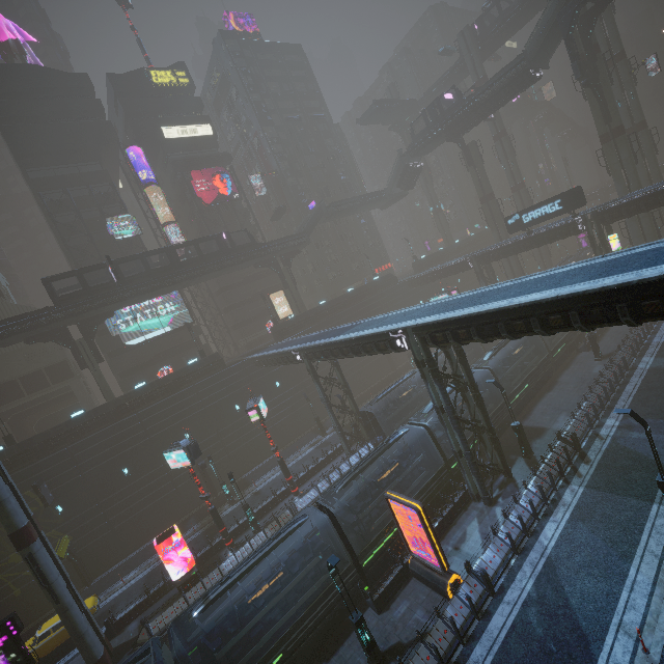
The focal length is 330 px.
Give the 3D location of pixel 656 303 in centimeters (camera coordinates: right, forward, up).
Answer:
(970, 994, 85)

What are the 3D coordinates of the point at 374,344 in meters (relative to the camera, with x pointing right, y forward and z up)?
(2.64, 20.88, -0.82)

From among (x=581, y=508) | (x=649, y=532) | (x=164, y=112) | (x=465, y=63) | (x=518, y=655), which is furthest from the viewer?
(x=465, y=63)

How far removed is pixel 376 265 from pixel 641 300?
57.7m

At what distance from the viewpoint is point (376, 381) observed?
50.6 meters

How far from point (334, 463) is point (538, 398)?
19039 millimetres

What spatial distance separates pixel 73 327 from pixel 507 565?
300 feet

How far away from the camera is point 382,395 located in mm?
29375

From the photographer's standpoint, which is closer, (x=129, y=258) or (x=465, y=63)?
(x=129, y=258)

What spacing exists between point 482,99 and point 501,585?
162 feet

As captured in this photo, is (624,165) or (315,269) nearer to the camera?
(624,165)

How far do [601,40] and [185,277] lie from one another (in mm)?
60502

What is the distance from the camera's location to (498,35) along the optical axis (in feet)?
171

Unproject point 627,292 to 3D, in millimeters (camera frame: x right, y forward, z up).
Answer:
(9030, 10156, 1222)

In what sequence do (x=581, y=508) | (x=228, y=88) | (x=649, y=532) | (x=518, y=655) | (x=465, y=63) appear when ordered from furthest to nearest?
(x=228, y=88) > (x=465, y=63) > (x=581, y=508) > (x=649, y=532) > (x=518, y=655)

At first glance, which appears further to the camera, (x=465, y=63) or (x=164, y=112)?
(x=465, y=63)

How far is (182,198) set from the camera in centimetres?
5262

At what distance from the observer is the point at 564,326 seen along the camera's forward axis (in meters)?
12.4

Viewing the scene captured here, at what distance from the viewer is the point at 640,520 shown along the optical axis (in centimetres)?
1523

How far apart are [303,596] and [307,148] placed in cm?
6517

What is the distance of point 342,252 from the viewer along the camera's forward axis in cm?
6281

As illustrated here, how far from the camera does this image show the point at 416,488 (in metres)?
21.5

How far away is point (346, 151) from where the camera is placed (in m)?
68.3
